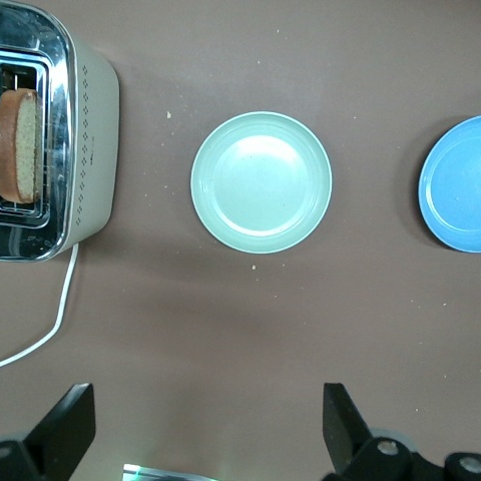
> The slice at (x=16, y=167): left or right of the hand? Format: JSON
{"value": "left"}
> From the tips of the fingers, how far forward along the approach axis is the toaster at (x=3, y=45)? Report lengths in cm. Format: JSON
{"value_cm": 20.9}
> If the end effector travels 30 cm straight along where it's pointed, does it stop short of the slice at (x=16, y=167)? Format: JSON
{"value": false}
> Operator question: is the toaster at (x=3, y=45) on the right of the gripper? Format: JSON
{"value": false}
